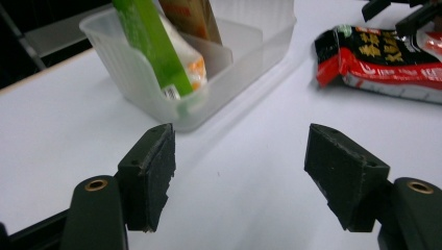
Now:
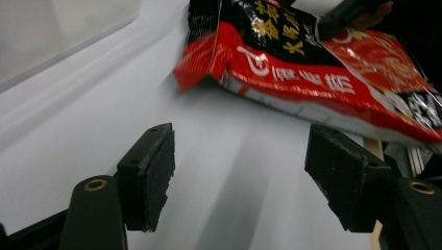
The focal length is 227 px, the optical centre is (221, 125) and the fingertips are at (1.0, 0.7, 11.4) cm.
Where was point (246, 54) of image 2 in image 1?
[359, 63]
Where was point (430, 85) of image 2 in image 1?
out of view
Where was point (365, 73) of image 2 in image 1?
out of view
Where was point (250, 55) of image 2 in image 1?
[362, 63]
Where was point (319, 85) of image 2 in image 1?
[415, 75]
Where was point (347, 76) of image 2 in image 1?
[440, 67]
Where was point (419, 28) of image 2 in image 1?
out of view
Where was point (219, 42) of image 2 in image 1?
[342, 57]
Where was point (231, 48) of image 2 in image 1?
[350, 60]
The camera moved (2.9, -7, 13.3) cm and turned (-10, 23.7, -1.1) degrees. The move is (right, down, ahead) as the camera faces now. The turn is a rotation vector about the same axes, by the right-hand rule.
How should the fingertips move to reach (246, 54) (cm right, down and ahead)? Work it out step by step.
In image 1: (359, 63)
Lens distortion: small, but the parallax is too slight for a reliable depth
Depth ≈ 14.6 cm
Right of the camera = (x - centre x) · depth / focal length = (246 - 221) · 14.6 / 227 = 1.6 cm
Down from the camera = (y - centre y) · depth / focal length = (54 - 125) · 14.6 / 227 = -4.6 cm
From the fingertips = (right, down, depth) - fingertips = (1.6, -4.6, 14.6) - (1.0, 0.7, 11.4) = (0.6, -5.3, 3.2) cm
Would the fingertips close on that exact spot? no
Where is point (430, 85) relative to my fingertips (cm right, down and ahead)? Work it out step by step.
In image 1: out of view, so can't triangulate
Depth ≈ 17.8 cm
Right of the camera ≈ 16.6 cm
Down from the camera ≈ -3.1 cm
From the fingertips = (right, down, depth) - fingertips = (16.6, -3.1, 17.8) - (1.0, 0.7, 11.4) = (15.6, -3.8, 6.4) cm
Would the fingertips close on that exact spot? no
